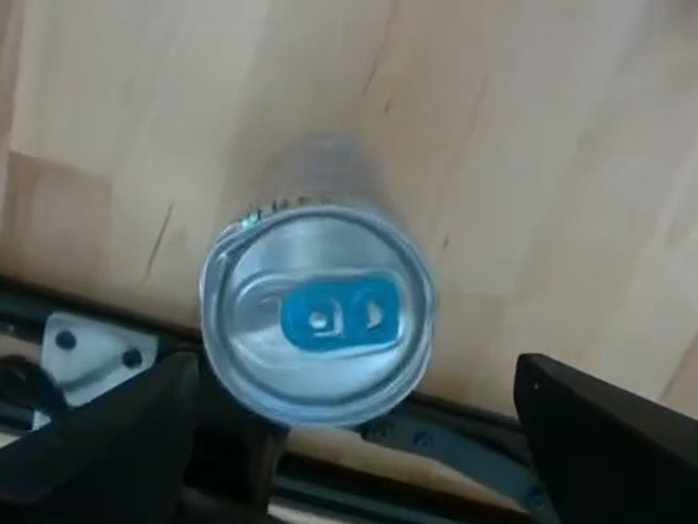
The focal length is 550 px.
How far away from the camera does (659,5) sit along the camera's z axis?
0.759 feet

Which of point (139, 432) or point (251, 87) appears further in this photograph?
point (251, 87)

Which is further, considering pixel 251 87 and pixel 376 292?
pixel 251 87

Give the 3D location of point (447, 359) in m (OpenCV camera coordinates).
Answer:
(0.048, 0.048, 0.277)

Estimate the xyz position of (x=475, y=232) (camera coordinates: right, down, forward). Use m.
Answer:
(0.057, -0.013, 0.257)

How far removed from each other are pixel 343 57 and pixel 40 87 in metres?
0.13

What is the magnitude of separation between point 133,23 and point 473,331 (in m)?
0.20

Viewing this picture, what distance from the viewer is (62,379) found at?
237 mm

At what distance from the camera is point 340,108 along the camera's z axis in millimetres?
235

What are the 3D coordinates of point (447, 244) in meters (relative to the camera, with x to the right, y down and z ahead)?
(0.045, -0.008, 0.258)

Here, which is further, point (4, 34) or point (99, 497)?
point (4, 34)

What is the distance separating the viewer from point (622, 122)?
0.24m

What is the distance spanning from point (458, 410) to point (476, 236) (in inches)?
3.47

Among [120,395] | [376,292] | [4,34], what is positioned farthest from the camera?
[4,34]

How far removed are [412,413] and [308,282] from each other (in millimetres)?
164

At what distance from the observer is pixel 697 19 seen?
0.768ft

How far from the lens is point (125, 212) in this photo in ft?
0.80

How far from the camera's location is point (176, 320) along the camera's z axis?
26.1 centimetres

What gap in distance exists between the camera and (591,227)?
10.24 inches

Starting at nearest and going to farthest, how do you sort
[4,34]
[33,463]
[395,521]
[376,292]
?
[33,463] < [376,292] < [4,34] < [395,521]

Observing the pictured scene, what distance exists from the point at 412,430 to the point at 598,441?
185 millimetres

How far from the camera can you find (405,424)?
0.26 meters

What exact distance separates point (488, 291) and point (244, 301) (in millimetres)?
174
